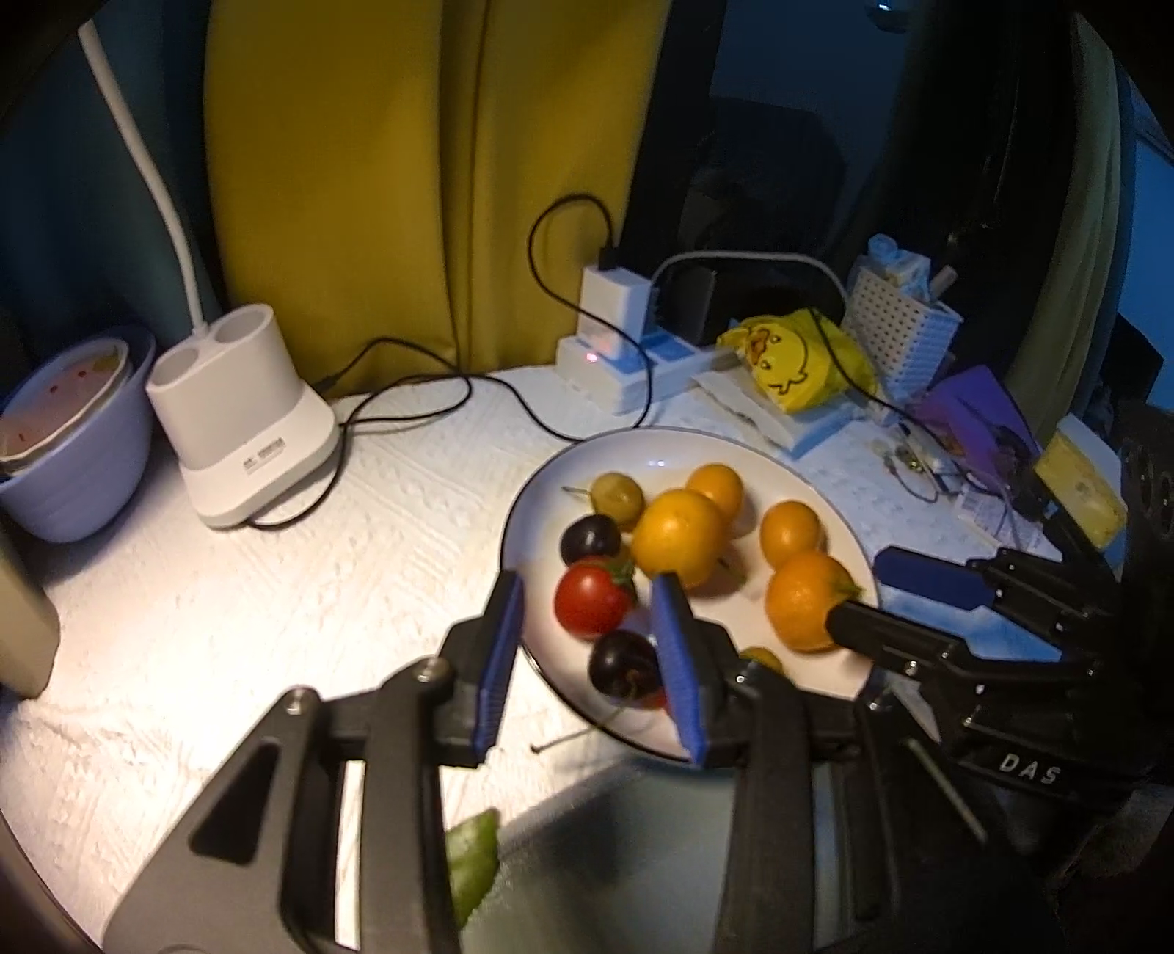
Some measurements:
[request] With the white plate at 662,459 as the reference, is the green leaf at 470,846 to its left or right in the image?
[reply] left
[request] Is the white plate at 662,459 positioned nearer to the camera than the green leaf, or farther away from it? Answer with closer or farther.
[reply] farther
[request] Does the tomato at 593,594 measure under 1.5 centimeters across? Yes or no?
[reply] No.
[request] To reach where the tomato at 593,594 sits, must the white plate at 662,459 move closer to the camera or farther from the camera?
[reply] closer
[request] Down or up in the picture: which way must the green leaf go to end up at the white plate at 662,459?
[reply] up
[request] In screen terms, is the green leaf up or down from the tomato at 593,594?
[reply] down
